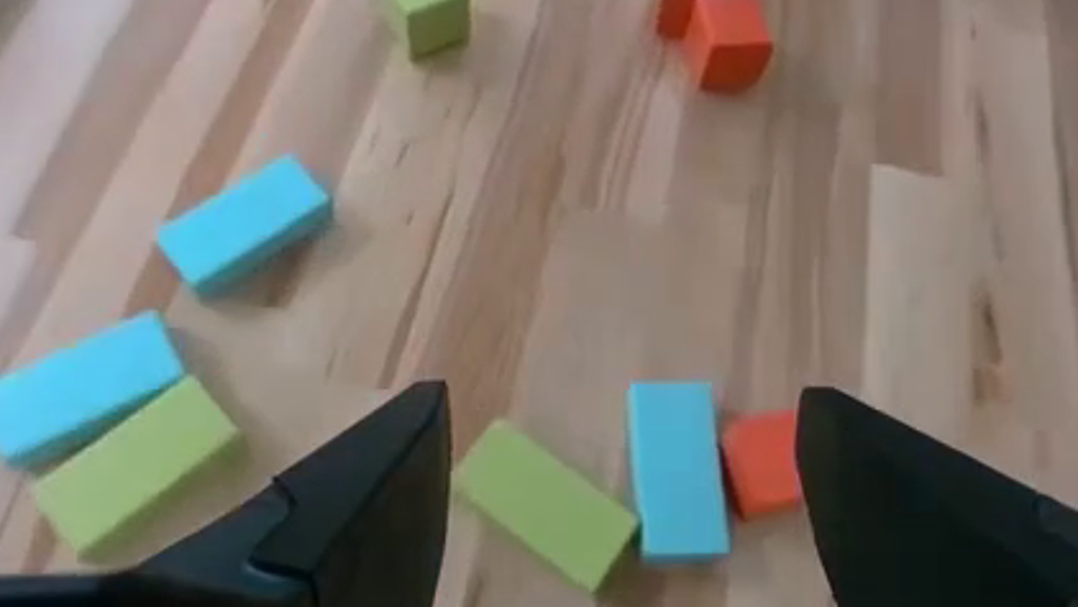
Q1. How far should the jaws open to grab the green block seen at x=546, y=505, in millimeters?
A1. A grasp on the green block seen at x=546, y=505 requires a jaw opening of about 30 millimeters.

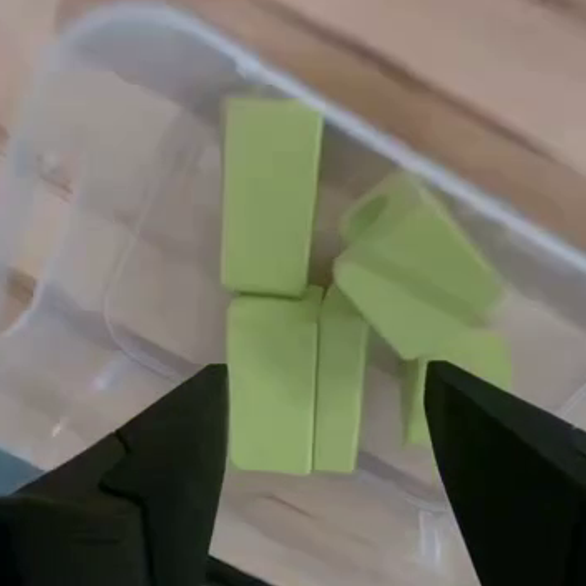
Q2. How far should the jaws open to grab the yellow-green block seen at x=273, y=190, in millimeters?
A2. A grasp on the yellow-green block seen at x=273, y=190 requires a jaw opening of about 29 millimeters.

